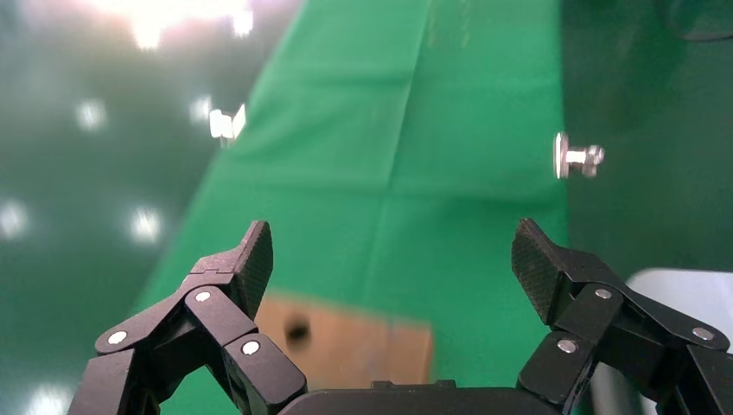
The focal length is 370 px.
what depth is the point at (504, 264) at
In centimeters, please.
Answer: 34.6 cm
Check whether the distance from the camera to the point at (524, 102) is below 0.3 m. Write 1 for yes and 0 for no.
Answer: 0
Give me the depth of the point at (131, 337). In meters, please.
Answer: 0.092 m
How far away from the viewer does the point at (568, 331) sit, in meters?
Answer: 0.089 m
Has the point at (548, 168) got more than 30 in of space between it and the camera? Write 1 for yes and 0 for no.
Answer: 0
